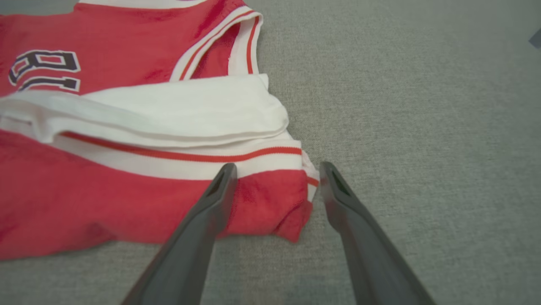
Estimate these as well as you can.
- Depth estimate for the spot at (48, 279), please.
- 0.091 metres
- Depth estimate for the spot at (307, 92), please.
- 0.144 metres
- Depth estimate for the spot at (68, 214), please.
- 0.096 metres
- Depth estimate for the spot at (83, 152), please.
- 0.109 metres
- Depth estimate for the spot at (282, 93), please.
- 0.143 metres
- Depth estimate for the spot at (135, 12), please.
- 0.180 metres
